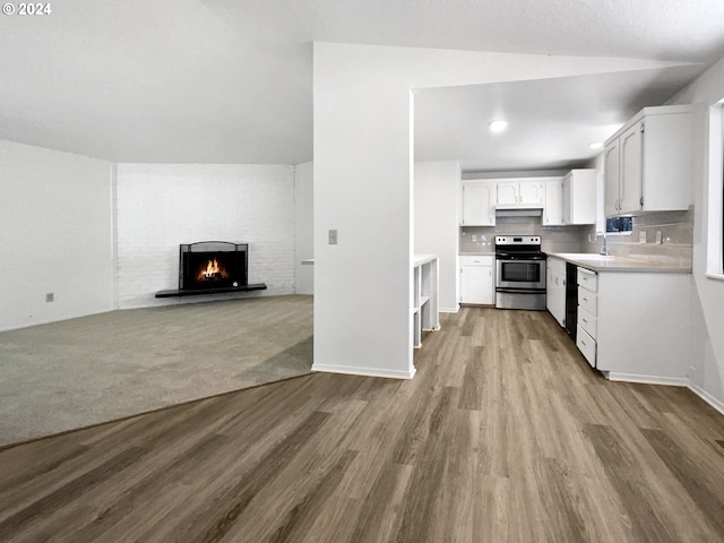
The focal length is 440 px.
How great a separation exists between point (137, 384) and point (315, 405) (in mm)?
1410

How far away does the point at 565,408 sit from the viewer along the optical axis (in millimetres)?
2764

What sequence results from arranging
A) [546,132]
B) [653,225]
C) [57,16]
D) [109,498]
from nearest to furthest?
[109,498] → [57,16] → [653,225] → [546,132]

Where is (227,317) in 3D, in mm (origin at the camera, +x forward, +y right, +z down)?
(6137, -1874, 640)

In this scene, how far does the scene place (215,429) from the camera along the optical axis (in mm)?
2471

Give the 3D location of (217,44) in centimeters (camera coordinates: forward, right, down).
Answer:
(345, -113, -178)

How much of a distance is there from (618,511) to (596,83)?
117 inches

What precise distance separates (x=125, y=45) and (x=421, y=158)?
4059 mm

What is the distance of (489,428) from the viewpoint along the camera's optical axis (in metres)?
2.47

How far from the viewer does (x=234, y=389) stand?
3123 mm

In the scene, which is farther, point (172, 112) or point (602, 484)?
point (172, 112)

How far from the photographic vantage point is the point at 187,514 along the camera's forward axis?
167 cm

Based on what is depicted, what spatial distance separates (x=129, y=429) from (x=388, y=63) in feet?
9.96

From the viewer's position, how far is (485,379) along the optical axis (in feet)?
11.0

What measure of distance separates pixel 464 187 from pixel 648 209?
4.13 meters

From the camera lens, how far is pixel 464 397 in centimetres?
297

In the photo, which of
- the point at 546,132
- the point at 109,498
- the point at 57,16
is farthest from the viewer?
the point at 546,132

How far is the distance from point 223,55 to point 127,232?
185 inches

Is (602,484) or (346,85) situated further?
(346,85)

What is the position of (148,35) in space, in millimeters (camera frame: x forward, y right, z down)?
(3264, -1585, -1754)

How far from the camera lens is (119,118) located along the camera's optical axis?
502 cm

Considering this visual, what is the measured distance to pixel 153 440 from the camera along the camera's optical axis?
2.33m

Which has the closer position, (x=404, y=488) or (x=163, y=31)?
(x=404, y=488)
